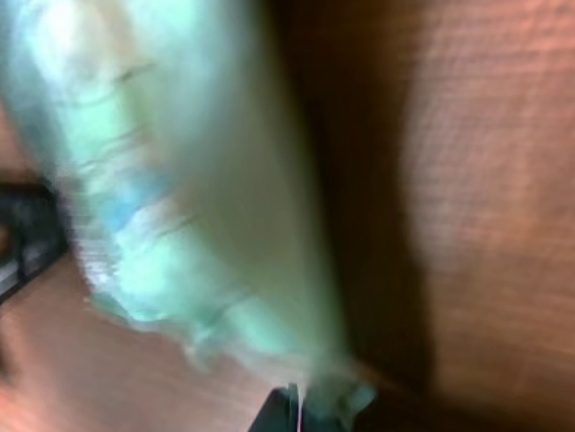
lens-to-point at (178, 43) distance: 2.8 in.
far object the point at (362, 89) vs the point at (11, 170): The point at (11, 170).
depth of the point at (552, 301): 2.6 in.
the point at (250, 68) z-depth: 2.9 in.
